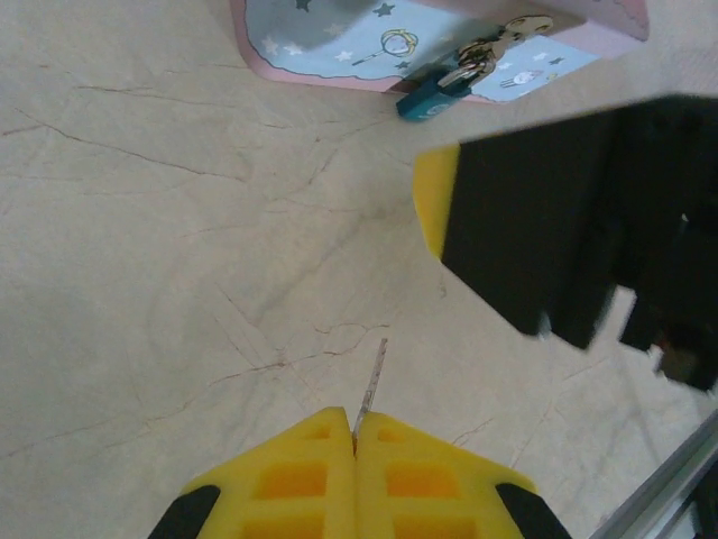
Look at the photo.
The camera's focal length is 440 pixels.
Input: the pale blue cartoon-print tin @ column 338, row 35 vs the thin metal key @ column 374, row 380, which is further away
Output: thin metal key
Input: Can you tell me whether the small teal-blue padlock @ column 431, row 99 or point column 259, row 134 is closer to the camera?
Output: point column 259, row 134
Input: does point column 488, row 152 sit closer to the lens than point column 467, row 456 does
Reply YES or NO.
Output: NO.
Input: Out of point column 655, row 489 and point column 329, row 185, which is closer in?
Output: point column 329, row 185
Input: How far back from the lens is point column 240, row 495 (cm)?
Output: 6.2
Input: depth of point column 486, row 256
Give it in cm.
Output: 12.1
